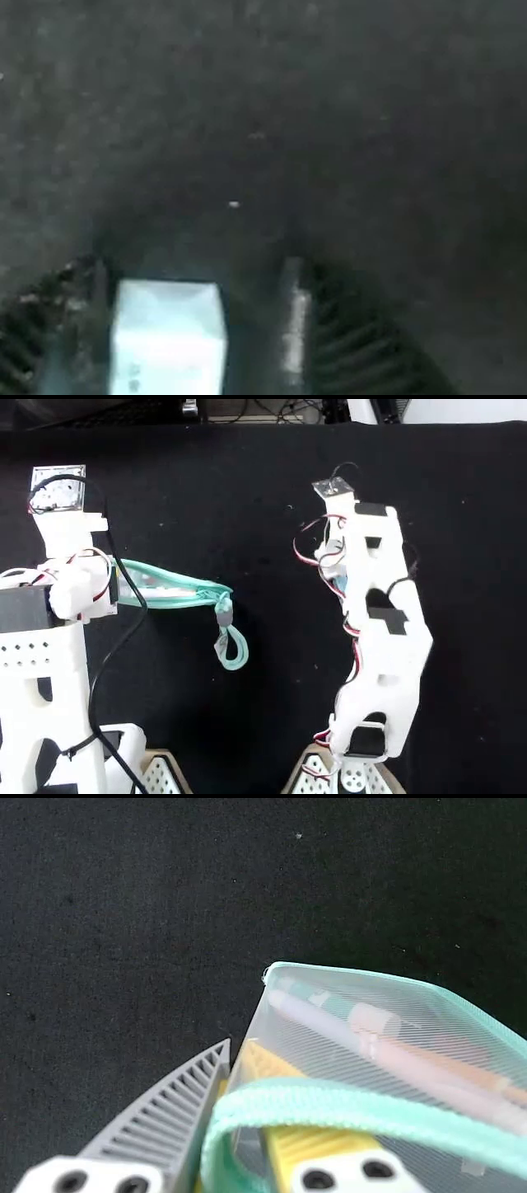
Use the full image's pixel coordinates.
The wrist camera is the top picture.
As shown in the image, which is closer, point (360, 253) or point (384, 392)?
point (384, 392)

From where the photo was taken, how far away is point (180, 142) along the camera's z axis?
110 millimetres

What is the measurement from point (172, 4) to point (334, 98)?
0.026m

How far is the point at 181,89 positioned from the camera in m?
0.106

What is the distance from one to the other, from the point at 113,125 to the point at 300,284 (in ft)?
0.119

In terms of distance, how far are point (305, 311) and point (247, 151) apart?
0.079 feet

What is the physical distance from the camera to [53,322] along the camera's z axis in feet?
0.352

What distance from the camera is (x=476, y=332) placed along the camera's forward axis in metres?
0.128

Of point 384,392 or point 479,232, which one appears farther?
point 479,232

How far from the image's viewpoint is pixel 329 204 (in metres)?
0.116

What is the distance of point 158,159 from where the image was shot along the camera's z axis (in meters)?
0.111

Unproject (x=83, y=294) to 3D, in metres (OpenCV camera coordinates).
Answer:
(-0.027, 0.014, 0.113)

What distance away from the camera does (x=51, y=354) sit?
10.4cm

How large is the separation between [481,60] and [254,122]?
0.102 ft

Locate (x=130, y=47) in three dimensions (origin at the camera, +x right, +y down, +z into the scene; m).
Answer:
(-0.018, -0.020, 0.103)

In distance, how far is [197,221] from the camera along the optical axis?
0.380ft

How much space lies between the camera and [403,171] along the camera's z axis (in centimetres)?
11.4

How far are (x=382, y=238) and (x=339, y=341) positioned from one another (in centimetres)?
2.0

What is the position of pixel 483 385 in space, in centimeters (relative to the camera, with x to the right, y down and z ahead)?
(3.5, 3.1, 13.4)
